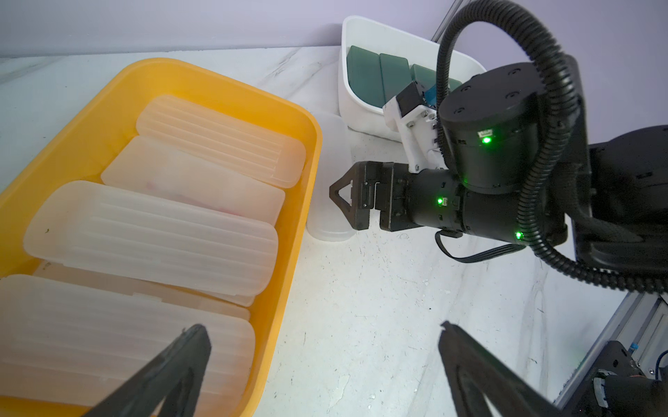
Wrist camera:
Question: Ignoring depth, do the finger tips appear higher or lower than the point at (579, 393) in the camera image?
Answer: Higher.

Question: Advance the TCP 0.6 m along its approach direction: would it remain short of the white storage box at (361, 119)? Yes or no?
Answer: No.

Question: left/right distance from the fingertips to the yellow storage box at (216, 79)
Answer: Left 0.152 m.

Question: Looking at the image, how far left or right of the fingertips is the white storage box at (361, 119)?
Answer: Right 0.056 m.

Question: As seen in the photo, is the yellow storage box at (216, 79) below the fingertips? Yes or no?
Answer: No.

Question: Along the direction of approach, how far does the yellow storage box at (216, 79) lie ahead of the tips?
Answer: 0.294 m.

